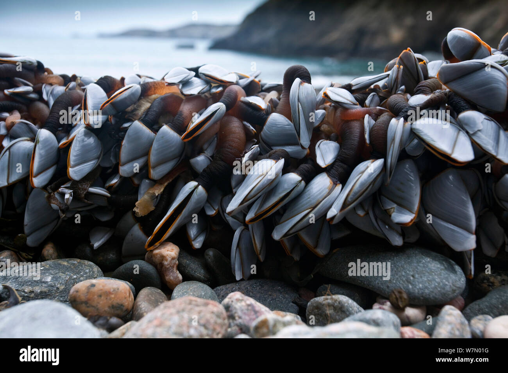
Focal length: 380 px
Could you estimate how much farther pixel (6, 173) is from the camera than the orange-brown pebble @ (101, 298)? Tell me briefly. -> by 8.8 centimetres
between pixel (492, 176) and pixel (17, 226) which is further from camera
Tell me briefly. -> pixel (17, 226)
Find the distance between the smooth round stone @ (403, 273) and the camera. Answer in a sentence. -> It's about 33.0 centimetres away.
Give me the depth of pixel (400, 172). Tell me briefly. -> 34.0 centimetres, roughly.
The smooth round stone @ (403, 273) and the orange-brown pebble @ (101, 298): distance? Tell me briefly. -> Straight line: 25.7 centimetres.
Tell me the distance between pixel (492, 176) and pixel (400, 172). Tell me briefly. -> Best guess: 8.5 centimetres.
